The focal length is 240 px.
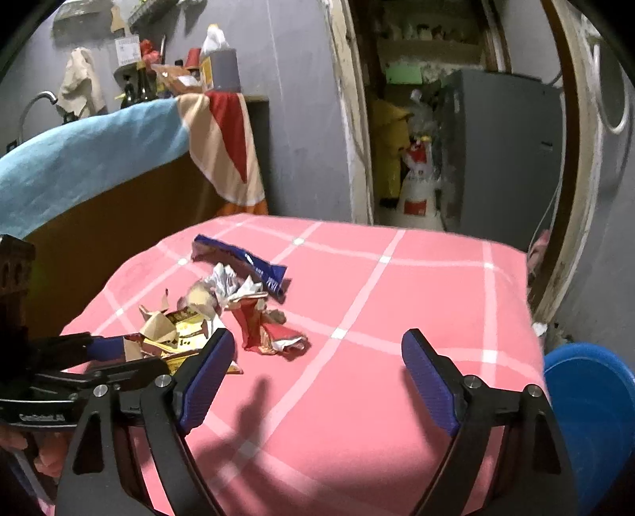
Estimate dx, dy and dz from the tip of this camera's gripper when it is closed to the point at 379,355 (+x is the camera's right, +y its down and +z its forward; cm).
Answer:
(4.0, 2.1, 1.5)

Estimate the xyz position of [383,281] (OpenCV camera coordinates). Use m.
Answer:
(0.060, 0.015, 0.210)

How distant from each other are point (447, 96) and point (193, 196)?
1.14 metres

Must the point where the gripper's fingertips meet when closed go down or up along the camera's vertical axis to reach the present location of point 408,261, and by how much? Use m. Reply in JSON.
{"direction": "up", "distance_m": 0.040}

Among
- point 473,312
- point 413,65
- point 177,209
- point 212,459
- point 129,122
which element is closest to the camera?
point 212,459

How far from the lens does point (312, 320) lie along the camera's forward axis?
18.5cm

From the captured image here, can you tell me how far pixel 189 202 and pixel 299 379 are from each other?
0.40 metres

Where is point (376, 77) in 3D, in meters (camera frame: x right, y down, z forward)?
(0.420, -1.274, 1.268)

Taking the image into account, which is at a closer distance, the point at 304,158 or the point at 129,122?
the point at 129,122

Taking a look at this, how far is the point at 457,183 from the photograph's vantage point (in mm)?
901

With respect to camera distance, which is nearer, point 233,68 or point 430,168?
point 233,68

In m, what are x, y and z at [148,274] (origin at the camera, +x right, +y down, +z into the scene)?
(-0.202, 0.013, 0.246)

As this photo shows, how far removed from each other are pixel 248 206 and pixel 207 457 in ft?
1.72

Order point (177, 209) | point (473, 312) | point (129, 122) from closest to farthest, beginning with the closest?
point (473, 312)
point (129, 122)
point (177, 209)

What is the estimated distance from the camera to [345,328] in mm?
173

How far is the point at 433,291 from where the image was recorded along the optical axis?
17.9 cm

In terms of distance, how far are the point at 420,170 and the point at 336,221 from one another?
3.024ft

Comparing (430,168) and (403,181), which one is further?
(403,181)

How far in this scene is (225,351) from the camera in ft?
0.33

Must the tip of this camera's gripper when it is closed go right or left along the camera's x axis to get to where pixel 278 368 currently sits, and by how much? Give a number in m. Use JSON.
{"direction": "left", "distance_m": 0.025}

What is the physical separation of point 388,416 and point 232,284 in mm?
171

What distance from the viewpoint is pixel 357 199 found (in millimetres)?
651

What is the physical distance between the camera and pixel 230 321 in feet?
0.63

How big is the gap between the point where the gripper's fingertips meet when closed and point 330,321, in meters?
0.05

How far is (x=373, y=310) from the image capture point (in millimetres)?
182

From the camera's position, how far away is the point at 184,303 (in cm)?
20.0

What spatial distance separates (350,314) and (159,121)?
0.41 metres
